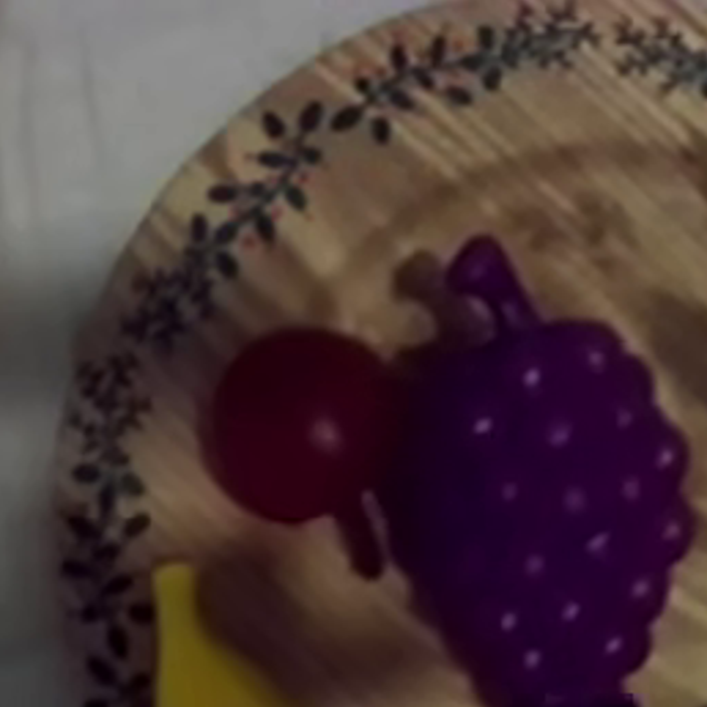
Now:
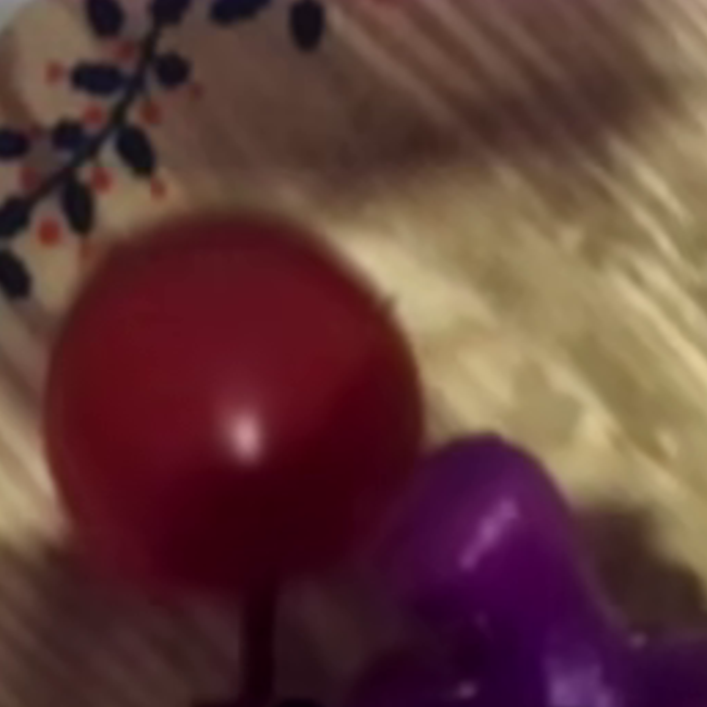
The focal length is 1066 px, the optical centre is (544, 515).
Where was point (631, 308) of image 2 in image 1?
[560, 274]
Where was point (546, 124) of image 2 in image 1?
[507, 178]
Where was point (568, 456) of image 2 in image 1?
hidden
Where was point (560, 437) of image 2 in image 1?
hidden
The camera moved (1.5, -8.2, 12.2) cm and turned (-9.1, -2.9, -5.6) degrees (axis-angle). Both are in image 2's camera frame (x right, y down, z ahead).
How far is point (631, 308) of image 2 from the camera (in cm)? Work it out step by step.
Same point in image 1: (560, 274)
Lens distortion: small
With the camera's turn undone = (560, 274) rotated by (9.1, 2.9, 5.6) degrees = (650, 93)
Disparity in y = 93 − 308 = -215 px
Pixels from centre = 93 − 515 = -422 px
Depth = (focal length × move down − pixels from centre × move ahead) / disparity = (1066 × (-8.2) − (-422) × 12.2) / (-215) = (-8741.2 − (-5148.4)) / (-215) = -3592.8 / (-215) = 16.7 cm
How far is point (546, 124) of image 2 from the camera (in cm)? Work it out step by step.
Same point in image 1: (507, 178)
Lens distortion: too large to triangulate
Depth by eye ≈ 15.1 cm
